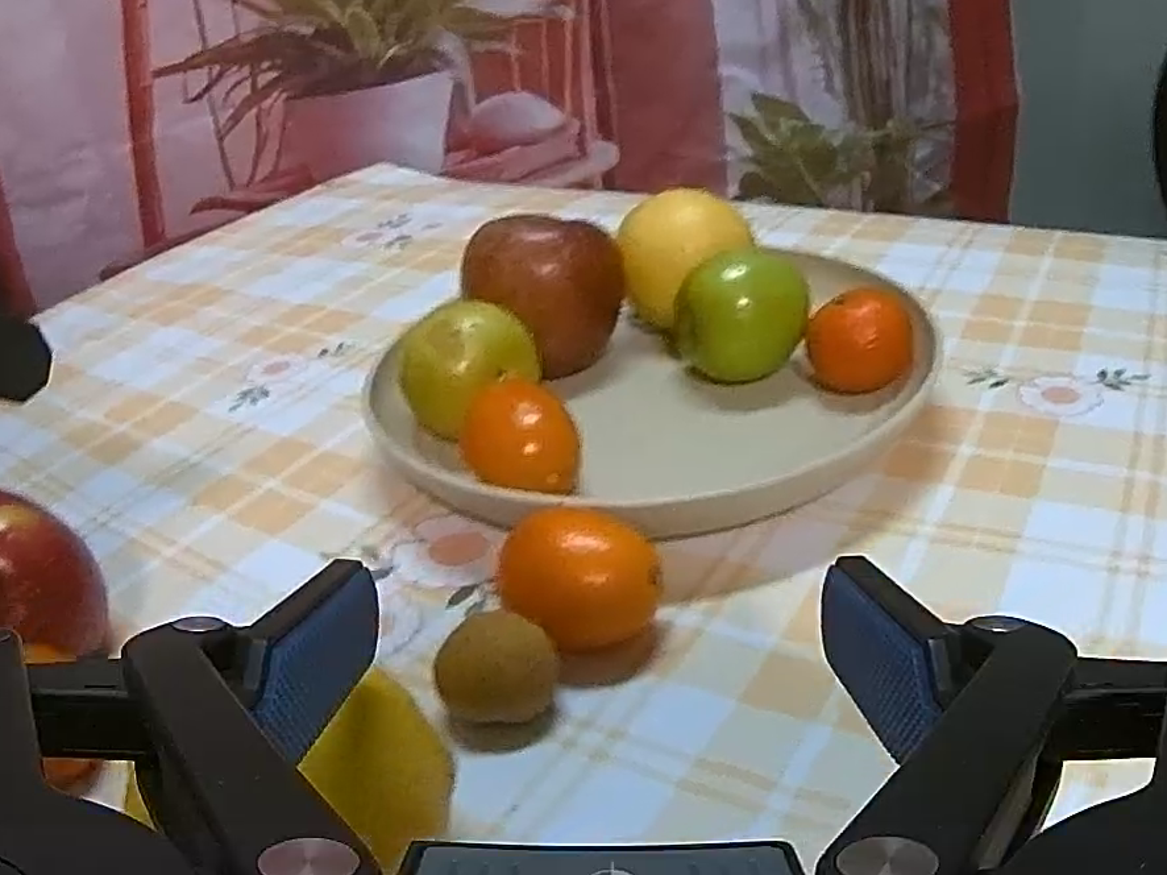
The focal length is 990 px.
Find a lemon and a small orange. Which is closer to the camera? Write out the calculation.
Lemon: at (678, 228), depth ≈ 37.1 cm
Small orange: at (576, 573), depth ≈ 22.7 cm
Compare the depths: 22.7 < 37.1
Closer to the camera: small orange
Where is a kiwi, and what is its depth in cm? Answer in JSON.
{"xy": [495, 668], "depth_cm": 21.1}
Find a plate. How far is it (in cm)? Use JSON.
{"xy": [678, 455], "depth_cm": 31.3}
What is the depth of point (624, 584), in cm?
22.7
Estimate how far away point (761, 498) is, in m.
0.255
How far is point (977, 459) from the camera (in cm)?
29.2
